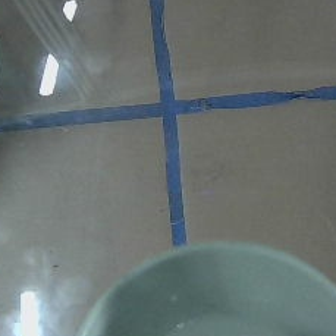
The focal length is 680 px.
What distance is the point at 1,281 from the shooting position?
1.668ft

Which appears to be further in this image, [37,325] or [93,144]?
[37,325]

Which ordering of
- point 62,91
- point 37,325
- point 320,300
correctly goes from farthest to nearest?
point 37,325 > point 62,91 > point 320,300

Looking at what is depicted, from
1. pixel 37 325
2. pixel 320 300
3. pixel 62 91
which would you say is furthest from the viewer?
pixel 37 325

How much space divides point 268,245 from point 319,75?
0.13 metres

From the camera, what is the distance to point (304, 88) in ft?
1.56

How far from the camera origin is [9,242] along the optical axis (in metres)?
0.50

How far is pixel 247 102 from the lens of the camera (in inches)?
18.77

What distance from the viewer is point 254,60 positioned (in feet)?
1.54

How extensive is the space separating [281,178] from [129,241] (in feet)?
0.39

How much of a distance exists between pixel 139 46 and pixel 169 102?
4.4 centimetres

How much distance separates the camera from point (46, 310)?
0.51m

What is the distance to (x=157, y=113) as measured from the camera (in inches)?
18.87

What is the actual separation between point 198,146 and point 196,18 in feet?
0.29

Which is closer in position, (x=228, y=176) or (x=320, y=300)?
(x=320, y=300)

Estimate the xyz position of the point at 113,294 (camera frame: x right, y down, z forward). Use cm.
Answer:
(-1.2, 2.9, 15.6)

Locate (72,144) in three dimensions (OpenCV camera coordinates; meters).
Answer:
(-0.068, -0.017, 0.485)

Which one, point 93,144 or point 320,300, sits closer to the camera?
point 320,300

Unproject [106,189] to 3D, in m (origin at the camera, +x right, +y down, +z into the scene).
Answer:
(-0.044, 0.016, 0.492)

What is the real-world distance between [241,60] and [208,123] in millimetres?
49

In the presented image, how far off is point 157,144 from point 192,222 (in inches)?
2.48

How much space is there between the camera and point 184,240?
501 mm

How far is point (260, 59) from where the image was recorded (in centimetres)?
47.0
